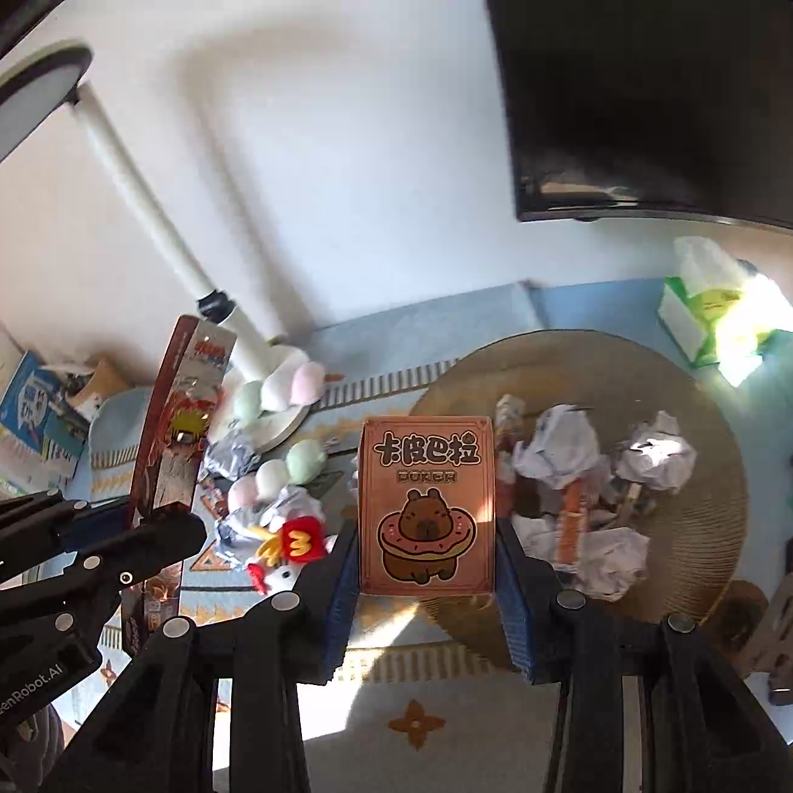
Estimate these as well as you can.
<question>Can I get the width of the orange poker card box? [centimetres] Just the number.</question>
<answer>3.9</answer>
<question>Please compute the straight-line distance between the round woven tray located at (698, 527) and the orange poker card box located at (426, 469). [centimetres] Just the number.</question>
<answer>24.3</answer>
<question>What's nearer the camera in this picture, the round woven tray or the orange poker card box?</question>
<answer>orange poker card box</answer>
